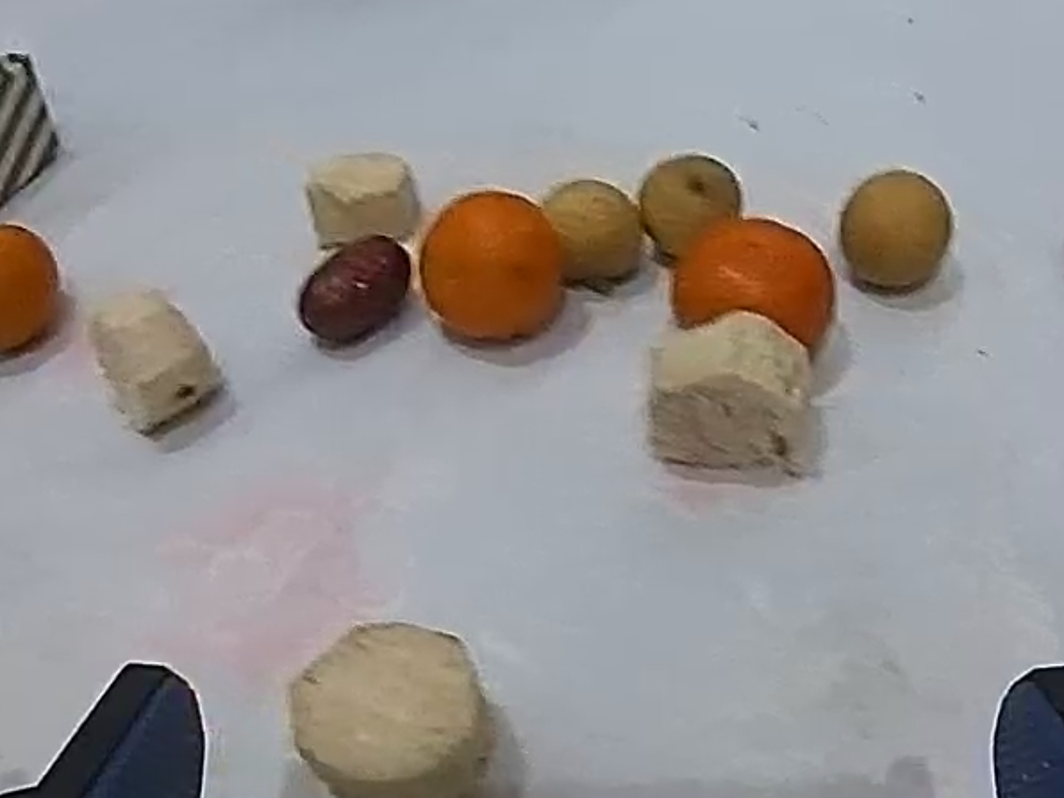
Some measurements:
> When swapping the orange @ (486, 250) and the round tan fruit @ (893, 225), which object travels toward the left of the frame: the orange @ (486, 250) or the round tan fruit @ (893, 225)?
the round tan fruit
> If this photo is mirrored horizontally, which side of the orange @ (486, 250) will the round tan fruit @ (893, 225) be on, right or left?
left
